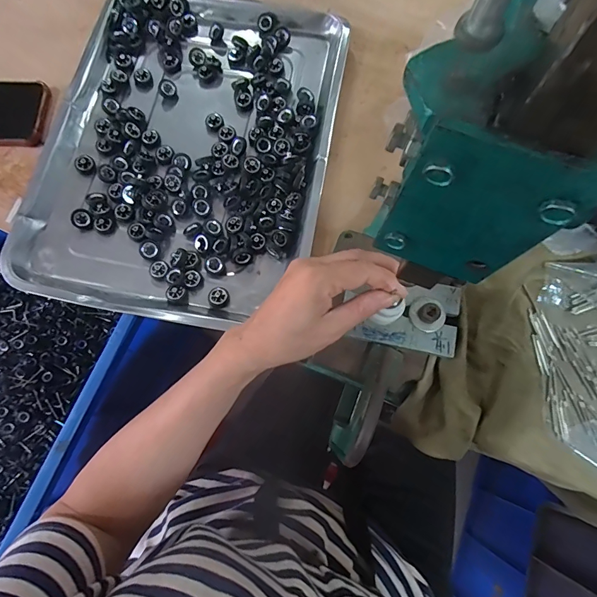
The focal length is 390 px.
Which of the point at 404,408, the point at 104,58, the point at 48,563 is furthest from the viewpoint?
the point at 104,58

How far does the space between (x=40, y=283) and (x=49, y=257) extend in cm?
2.9

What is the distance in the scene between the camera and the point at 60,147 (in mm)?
391

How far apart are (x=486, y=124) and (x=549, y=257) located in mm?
313

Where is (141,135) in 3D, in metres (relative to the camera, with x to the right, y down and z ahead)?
(-0.170, -0.177, 0.414)

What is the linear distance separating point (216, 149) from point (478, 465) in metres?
1.046

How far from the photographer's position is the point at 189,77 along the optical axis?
44.1cm

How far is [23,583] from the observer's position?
22.1 cm

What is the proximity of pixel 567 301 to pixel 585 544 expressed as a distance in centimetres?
42.4

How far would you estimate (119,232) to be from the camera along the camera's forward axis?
1.265 ft

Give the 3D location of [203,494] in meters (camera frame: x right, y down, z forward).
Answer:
(-0.102, 0.211, 0.410)

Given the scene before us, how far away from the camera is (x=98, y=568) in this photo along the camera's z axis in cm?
26.2

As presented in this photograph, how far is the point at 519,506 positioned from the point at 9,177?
3.547 ft

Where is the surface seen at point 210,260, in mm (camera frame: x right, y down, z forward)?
(-85, -37, 369)

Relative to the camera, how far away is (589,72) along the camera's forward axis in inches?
3.51

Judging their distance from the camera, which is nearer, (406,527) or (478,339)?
(478,339)

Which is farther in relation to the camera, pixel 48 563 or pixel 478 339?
pixel 478 339

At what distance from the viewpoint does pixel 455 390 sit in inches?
12.99

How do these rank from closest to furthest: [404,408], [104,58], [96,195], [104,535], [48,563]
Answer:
[48,563] → [104,535] → [404,408] → [96,195] → [104,58]

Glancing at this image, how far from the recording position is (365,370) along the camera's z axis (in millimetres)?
325

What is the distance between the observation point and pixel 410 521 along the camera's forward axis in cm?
45.3

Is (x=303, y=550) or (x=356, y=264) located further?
(x=303, y=550)

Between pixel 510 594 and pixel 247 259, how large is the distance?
856 millimetres
